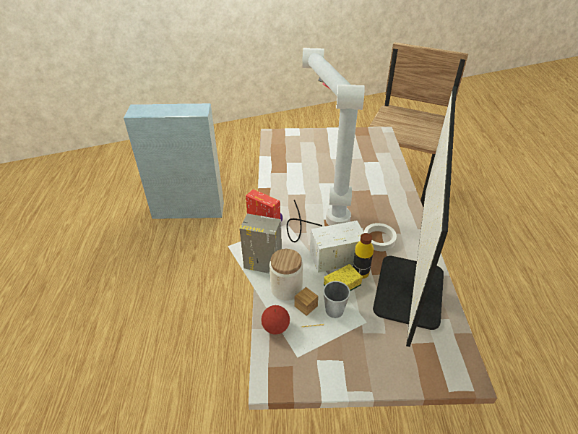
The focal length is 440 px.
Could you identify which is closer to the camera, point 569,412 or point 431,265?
point 431,265

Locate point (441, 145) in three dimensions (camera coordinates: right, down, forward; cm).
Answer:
(36.1, -16.8, 103.6)

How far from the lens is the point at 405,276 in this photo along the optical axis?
47.76 inches

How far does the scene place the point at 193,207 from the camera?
8.616 ft

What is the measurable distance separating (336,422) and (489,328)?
0.89 m

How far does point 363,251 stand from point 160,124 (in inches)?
59.22

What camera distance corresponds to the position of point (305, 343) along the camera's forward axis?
106.8cm

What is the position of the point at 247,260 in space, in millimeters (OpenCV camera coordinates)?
(-116, 122, 1222)

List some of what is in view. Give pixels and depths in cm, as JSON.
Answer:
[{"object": "jar", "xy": [286, 274], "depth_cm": 109.6}, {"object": "monitor", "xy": [430, 246], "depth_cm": 81.2}, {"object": "bottle", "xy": [363, 255], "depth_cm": 116.0}]

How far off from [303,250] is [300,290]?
17.0 centimetres

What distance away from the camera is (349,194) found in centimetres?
129.9

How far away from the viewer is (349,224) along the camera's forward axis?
1.25 meters

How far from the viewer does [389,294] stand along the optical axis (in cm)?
116.8

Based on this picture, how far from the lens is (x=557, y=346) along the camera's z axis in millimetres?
2020

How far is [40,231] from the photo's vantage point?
2.61m

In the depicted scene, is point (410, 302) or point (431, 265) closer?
point (431, 265)

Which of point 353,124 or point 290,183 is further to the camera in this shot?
point 290,183

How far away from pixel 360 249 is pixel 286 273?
0.697 ft
